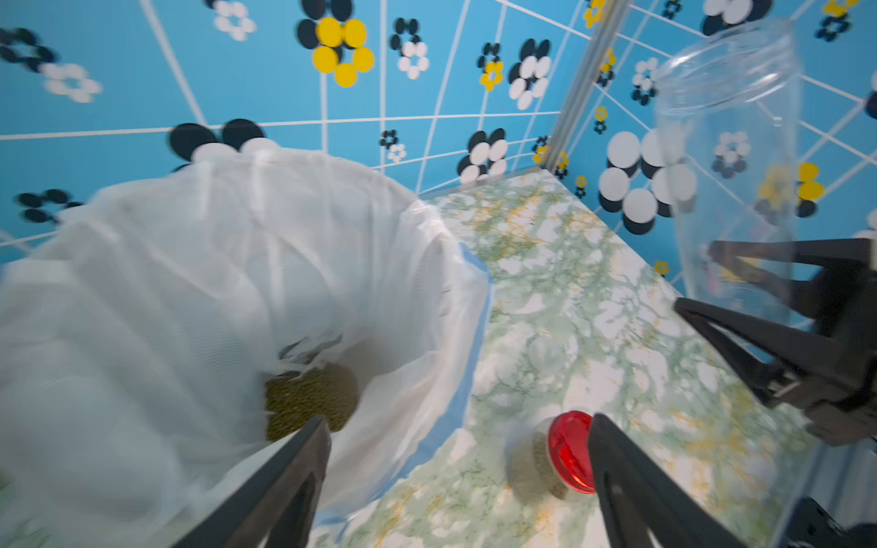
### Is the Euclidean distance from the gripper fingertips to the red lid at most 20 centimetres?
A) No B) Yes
A) No

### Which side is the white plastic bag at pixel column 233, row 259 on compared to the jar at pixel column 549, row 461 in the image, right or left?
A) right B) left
B) left

